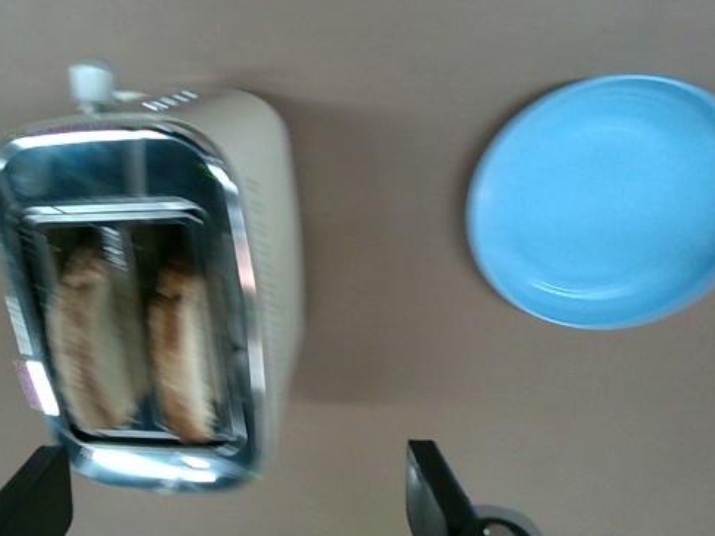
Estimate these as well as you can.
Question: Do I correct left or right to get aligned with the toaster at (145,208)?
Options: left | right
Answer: left

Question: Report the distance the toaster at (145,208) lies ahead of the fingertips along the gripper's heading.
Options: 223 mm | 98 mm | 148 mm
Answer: 148 mm

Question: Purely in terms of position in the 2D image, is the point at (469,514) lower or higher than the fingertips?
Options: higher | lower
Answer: lower

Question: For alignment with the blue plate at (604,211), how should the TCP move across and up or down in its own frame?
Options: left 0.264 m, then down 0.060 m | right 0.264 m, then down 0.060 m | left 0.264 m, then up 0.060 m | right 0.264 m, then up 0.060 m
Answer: right 0.264 m, then up 0.060 m

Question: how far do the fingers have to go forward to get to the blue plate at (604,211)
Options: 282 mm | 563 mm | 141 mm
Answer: 282 mm

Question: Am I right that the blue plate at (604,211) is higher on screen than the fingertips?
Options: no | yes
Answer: yes

